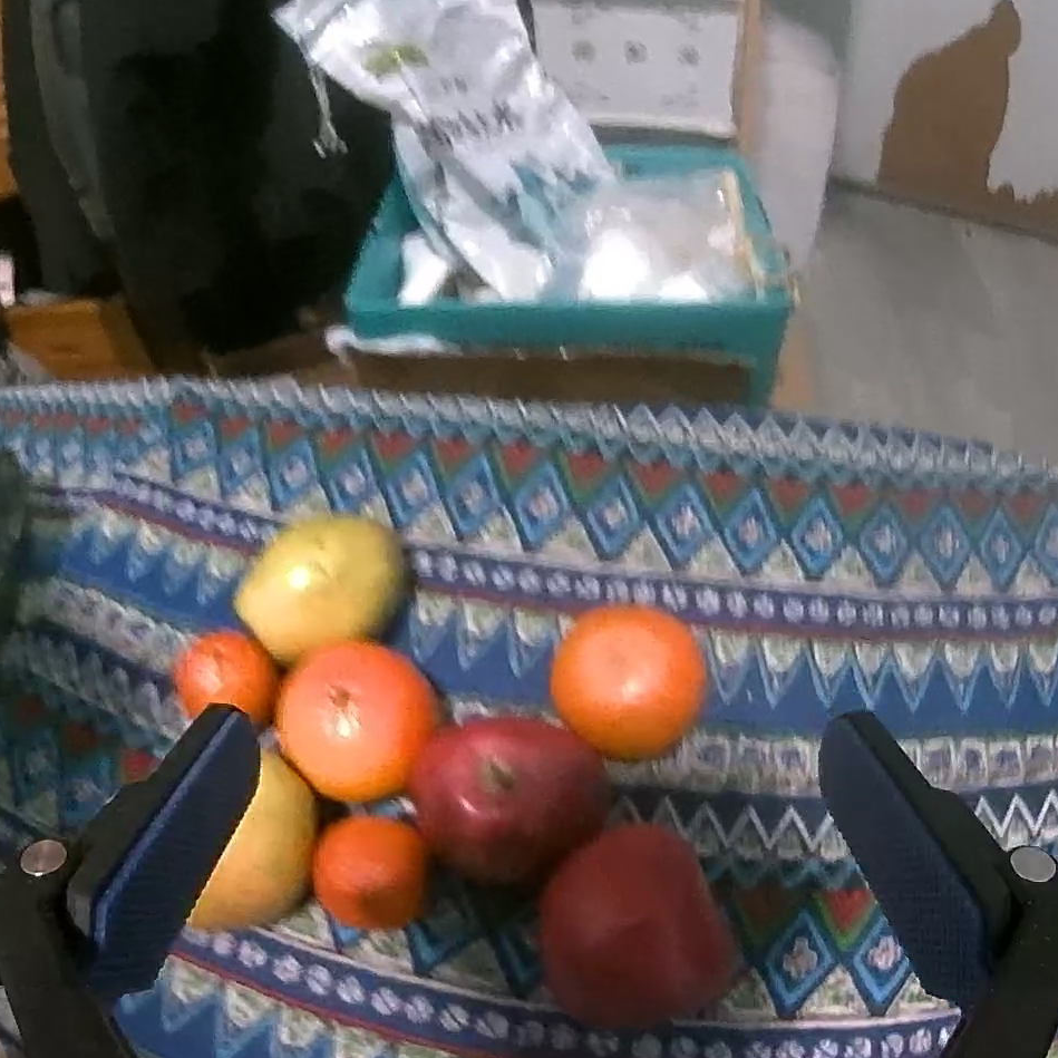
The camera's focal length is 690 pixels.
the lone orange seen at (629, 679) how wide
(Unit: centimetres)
About 6.3 cm.
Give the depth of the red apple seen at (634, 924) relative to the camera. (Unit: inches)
I'd say 7.2 in.
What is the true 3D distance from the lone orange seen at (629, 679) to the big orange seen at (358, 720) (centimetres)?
Just about 10.5 cm.
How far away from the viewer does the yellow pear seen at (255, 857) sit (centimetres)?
Looks like 21.1 cm.
